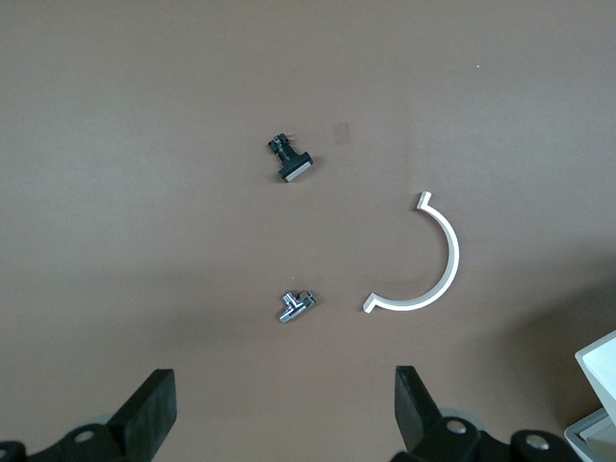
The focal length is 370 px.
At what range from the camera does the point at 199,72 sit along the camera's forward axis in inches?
21.16

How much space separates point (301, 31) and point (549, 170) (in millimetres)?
408

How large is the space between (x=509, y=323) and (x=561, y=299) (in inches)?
3.30

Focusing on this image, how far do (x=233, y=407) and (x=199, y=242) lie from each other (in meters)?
0.265

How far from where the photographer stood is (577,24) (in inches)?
20.32

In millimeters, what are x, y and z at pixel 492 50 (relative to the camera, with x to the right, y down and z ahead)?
(256, -261, 523)

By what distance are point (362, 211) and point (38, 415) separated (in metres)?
0.608

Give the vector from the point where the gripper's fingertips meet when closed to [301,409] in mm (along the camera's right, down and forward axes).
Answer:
(-4, 210, 415)

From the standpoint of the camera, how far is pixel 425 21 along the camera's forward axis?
52.2 cm

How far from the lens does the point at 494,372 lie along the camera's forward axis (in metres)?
0.564

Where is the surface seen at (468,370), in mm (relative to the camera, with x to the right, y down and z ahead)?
(240, 206, 565)

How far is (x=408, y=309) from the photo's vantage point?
0.543 m

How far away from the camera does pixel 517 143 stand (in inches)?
20.98

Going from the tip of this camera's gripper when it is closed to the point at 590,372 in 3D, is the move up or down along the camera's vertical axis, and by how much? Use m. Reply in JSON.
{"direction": "down", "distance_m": 0.085}

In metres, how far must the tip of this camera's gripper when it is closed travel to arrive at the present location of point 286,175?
0.384

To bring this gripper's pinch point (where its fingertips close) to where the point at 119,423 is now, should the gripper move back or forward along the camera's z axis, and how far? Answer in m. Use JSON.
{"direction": "back", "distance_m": 0.050}

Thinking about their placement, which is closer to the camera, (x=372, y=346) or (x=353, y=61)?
(x=353, y=61)

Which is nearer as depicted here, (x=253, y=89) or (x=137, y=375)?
(x=253, y=89)

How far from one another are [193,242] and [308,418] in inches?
12.82

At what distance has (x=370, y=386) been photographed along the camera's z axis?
0.572 metres

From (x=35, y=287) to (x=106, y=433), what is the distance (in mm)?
598

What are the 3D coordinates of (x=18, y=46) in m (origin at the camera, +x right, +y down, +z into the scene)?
(-0.426, -0.275, 0.542)

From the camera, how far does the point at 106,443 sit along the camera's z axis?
0.328 ft

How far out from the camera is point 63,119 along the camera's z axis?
0.549m

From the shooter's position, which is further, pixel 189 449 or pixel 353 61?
pixel 189 449
